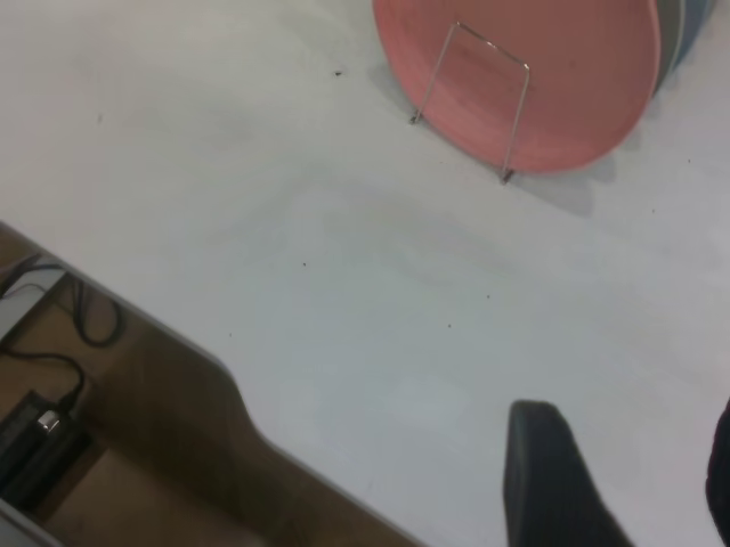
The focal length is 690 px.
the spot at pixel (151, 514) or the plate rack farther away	spot at pixel (151, 514)
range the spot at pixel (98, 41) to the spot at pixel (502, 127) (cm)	31.8
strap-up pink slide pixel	No strap-up pink slide in view
